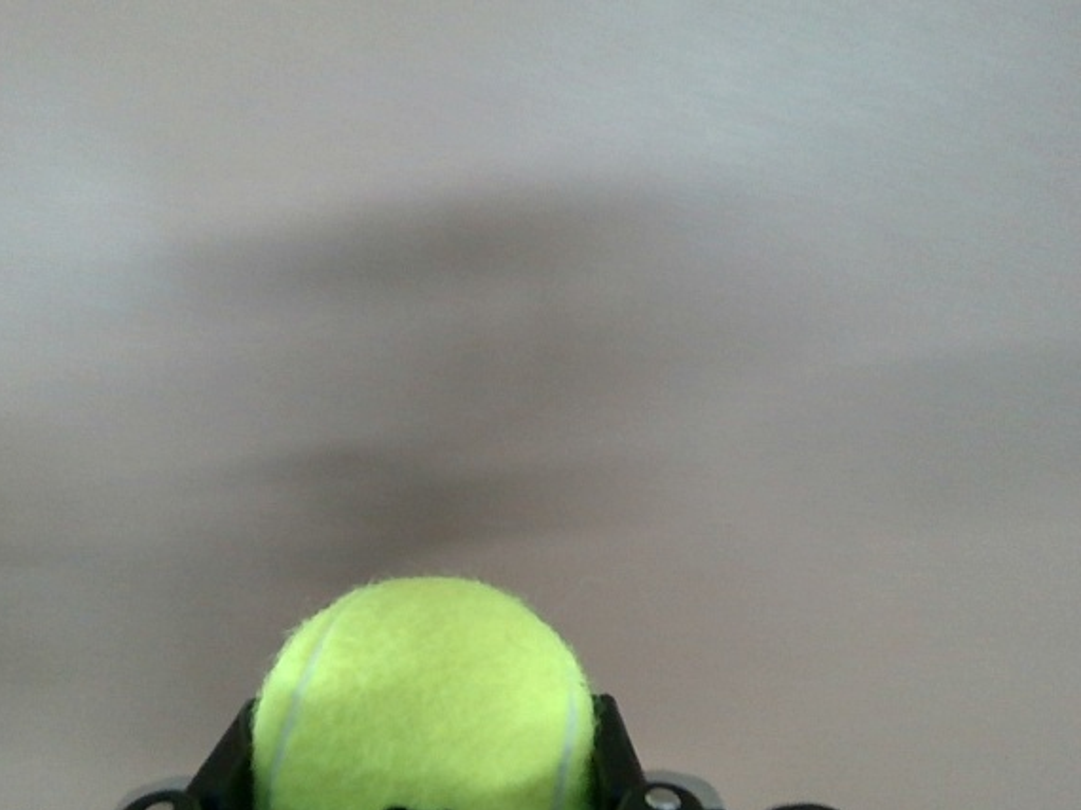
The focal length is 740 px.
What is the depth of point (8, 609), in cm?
37.5
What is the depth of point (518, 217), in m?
0.267
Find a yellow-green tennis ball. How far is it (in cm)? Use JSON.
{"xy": [425, 710], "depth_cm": 12.0}
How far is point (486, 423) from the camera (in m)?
0.299
